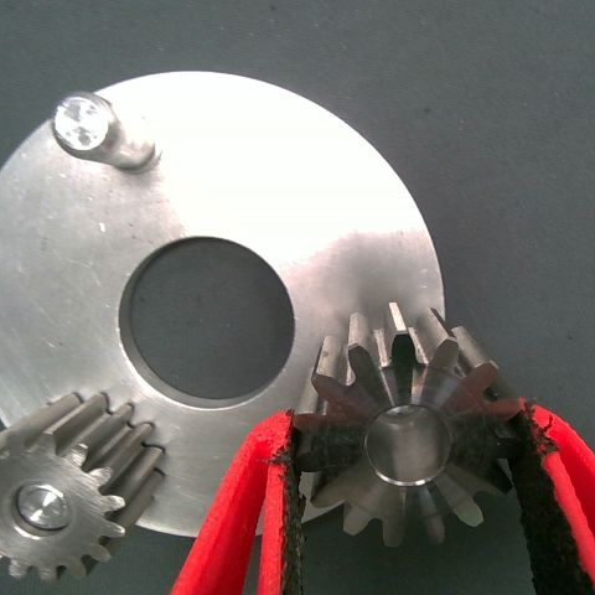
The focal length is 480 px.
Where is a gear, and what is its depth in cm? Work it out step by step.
Pixel: (398, 429)
Opposite edges: (300, 404), (518, 450)
Apparent size = √((518 − 300)² + (450 − 404)²) = 223 px
Physical size ≈ 4.0 cm
Distance from the camera = focal length × physical size / apparent size = 480 × 4.0 / 223 = 8.6 cm
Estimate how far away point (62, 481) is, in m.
0.118
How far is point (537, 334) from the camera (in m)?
0.149
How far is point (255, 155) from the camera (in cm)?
13.2
